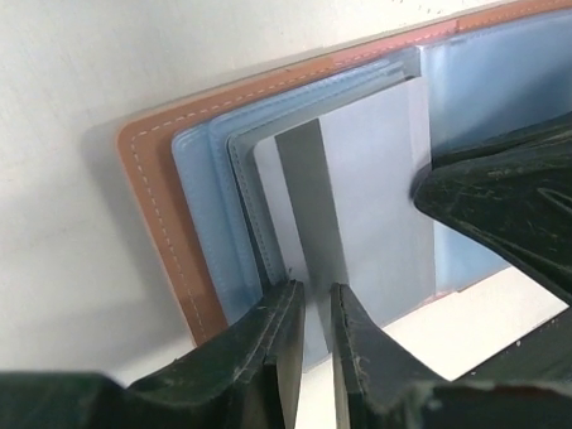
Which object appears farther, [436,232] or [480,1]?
[436,232]

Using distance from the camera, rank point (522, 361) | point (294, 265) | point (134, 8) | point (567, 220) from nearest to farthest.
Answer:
point (134, 8) < point (567, 220) < point (294, 265) < point (522, 361)

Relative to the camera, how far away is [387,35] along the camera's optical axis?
13.8cm

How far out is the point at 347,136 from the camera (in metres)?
0.140

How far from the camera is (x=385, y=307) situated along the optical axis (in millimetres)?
179

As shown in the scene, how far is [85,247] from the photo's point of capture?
13.1 cm

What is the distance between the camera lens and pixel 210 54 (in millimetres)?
122

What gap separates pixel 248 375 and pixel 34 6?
84mm

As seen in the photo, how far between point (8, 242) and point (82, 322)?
0.030 m

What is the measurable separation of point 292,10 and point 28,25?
58mm

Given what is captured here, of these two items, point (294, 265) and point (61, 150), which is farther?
point (294, 265)

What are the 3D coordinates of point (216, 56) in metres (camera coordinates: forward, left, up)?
(0.123, 0.017, 0.038)

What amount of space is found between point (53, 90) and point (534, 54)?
14.1cm

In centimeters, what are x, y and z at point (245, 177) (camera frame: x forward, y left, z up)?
(13.2, 1.1, 1.0)

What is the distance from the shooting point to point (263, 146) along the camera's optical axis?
5.12 inches

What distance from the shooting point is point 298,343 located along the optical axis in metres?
0.153

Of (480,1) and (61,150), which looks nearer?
(61,150)

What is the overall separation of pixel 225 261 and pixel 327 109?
2.02 inches

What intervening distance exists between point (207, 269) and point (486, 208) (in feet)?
0.274

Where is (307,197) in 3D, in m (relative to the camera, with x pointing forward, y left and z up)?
(0.144, -0.006, 0.005)

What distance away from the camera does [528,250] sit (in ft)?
0.470

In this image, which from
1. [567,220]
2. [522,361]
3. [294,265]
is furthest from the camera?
[522,361]

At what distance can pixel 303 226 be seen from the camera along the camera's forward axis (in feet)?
0.485
